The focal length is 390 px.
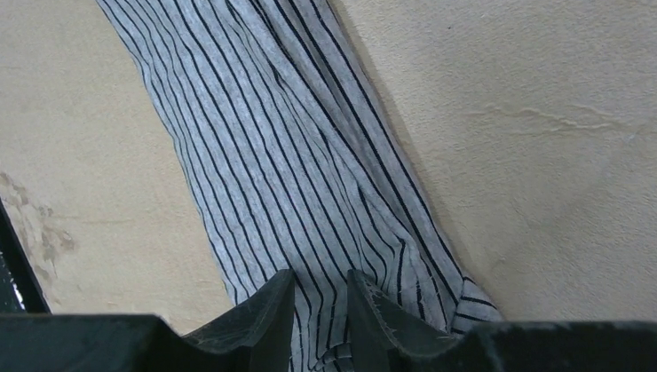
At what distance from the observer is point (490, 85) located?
0.397 ft

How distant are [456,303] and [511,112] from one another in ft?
0.225

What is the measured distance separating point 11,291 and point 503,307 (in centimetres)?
31.3

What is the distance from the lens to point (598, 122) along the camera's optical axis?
0.112m

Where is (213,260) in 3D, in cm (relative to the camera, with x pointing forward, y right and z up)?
(18.6, -5.6, -3.6)

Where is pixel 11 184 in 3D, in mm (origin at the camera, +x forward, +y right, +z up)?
(242, -204, 1)

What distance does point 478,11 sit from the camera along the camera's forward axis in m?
0.117

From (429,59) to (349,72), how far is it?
0.028 meters

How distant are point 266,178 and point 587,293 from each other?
119 millimetres

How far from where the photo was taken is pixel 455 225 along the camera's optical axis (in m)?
0.136

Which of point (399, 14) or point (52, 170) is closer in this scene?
point (399, 14)

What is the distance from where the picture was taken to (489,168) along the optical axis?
12.7 cm

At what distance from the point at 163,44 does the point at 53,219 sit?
146 millimetres

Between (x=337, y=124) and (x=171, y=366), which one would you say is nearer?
(x=171, y=366)

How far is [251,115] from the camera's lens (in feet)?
0.499

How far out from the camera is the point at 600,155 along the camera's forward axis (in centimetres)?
11.4

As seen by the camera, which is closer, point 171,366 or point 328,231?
point 171,366

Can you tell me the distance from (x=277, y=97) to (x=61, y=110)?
0.459 feet

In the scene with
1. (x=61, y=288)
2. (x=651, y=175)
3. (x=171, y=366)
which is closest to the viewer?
(x=171, y=366)

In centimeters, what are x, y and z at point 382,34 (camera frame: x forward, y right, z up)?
(13.0, 1.8, 5.2)

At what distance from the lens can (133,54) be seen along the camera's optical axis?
0.173m

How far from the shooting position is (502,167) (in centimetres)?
12.5

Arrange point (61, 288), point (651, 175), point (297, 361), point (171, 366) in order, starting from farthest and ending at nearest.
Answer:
point (61, 288) > point (297, 361) > point (651, 175) > point (171, 366)
